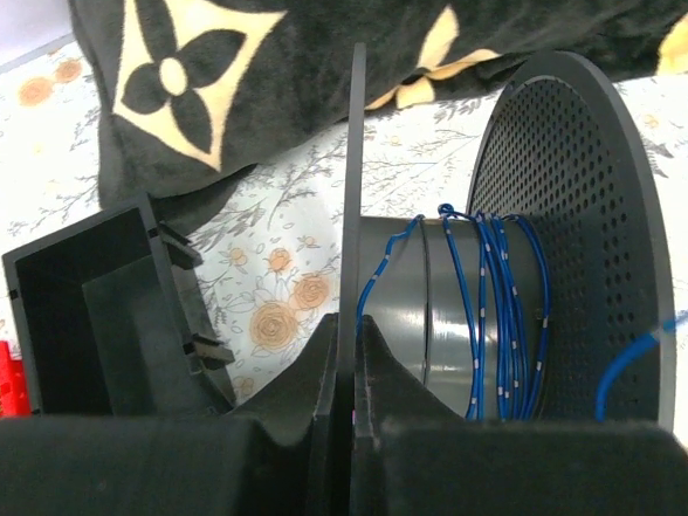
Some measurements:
> Estimate the distance that separates pixel (330,91) and pixel (9,207). (Unit: metres) No need to be exact.
0.33 m
> closer to camera: pixel (330,91) or pixel (88,148)?
pixel (330,91)
> Report the depth value at pixel (4,152). (Unit: metres) No need to be exact.
0.50 m
> Tell me which of pixel (451,77) and pixel (534,86) sits nearer to the lens.
pixel (534,86)
> Can you estimate how far pixel (88,148) is from pixel (534,86) in metres? No need to be exact.
0.44 m
> What's the depth to pixel (55,225) in metres? No need to be exact.
0.47 m
